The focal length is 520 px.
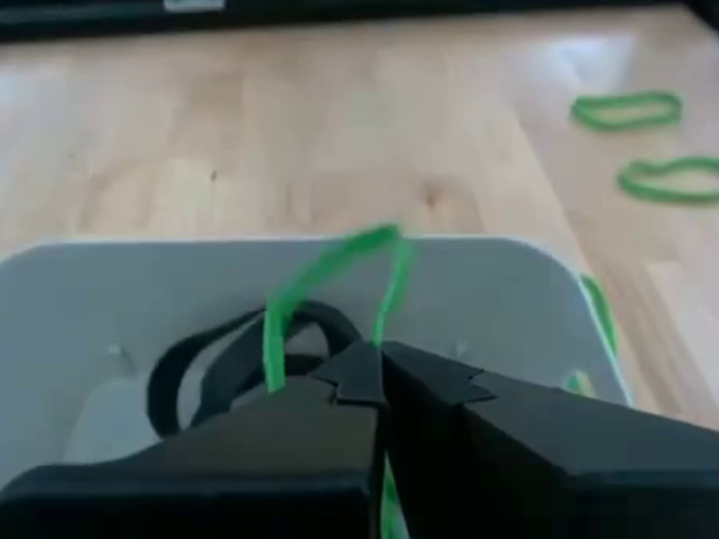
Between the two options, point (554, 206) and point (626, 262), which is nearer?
point (626, 262)

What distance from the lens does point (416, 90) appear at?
0.377 meters

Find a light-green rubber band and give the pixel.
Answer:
[344,275]

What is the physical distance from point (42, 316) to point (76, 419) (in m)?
0.052

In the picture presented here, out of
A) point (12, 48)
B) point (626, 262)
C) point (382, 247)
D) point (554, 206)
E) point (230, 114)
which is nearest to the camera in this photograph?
point (382, 247)

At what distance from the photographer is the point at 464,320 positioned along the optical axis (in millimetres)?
197

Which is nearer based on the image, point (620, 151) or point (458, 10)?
point (620, 151)

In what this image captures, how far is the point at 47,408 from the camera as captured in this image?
188mm

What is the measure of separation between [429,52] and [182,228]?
0.247m

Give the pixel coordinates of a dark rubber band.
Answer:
(227, 363)

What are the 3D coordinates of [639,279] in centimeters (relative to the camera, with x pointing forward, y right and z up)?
(26.9, 14.0, -0.5)

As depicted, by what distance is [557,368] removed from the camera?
0.174m

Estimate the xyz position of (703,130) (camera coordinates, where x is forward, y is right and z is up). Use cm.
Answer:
(34.9, 22.2, 9.0)

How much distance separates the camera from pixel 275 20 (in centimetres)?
43.5

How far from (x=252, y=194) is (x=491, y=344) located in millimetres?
172

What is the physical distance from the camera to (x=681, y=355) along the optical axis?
0.242 m

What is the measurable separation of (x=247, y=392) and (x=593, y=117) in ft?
0.991

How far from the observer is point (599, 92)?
14.85 inches

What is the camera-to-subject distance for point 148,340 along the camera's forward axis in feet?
0.666
